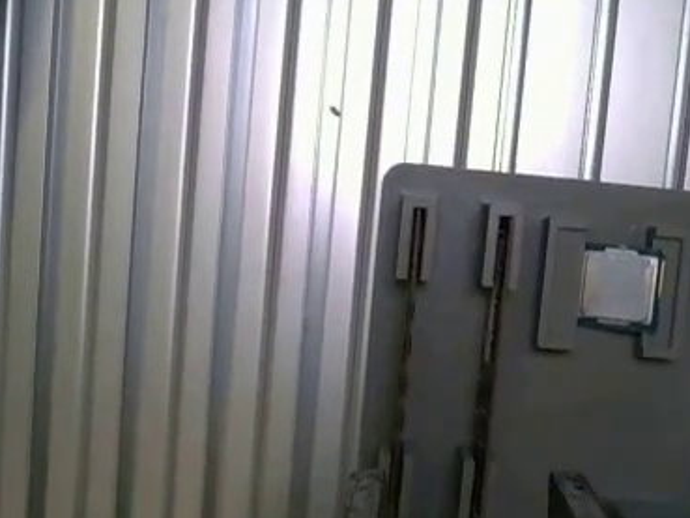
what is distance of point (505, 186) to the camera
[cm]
32.3
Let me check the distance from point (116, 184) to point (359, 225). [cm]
11.0
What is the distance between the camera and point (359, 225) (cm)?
33.5
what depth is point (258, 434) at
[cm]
34.3
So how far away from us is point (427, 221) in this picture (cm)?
30.9
